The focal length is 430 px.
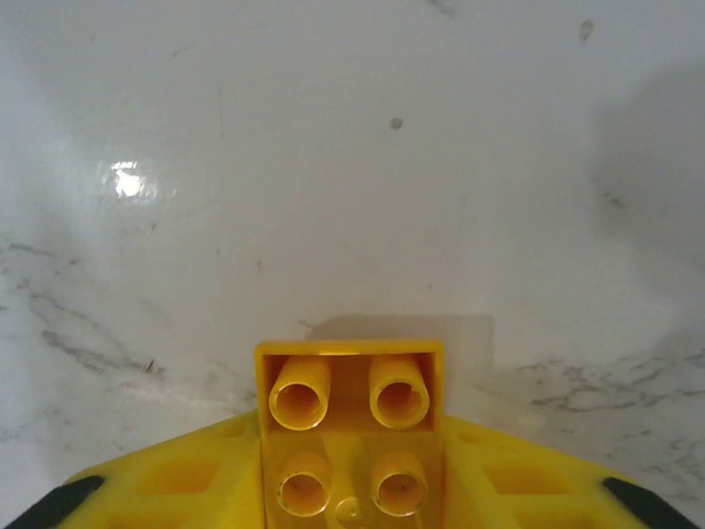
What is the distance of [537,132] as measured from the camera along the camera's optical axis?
81mm

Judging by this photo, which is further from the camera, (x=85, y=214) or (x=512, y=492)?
(x=85, y=214)

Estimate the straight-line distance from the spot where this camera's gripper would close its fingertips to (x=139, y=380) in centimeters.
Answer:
5.0

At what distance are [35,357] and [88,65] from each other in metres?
0.07

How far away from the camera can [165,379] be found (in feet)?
0.32

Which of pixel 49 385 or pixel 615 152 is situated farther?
pixel 49 385

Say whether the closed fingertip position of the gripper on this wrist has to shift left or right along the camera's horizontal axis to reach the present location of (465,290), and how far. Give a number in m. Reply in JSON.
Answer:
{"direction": "right", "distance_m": 0.022}

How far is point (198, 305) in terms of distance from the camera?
9.3 centimetres

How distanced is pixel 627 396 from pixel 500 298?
3.4 centimetres

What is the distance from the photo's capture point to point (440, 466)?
0.255ft

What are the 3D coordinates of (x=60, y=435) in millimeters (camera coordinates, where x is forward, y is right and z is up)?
(103, -70, -40)

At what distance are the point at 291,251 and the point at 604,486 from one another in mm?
66

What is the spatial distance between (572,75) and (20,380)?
0.444 ft

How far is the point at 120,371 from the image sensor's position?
98mm

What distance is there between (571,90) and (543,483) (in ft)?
0.23

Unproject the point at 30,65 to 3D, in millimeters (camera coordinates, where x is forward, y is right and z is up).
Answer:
(87, -65, 41)

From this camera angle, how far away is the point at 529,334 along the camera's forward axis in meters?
0.09

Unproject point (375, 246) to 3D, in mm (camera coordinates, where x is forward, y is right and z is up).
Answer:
(88, 5, 4)

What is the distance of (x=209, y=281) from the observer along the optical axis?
0.303ft

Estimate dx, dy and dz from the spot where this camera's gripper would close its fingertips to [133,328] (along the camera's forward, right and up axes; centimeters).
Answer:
(0.3, -4.9, 2.2)

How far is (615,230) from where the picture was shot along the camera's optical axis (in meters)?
0.08

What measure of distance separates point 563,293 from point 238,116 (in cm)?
7.4

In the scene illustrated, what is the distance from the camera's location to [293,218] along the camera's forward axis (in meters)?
0.09
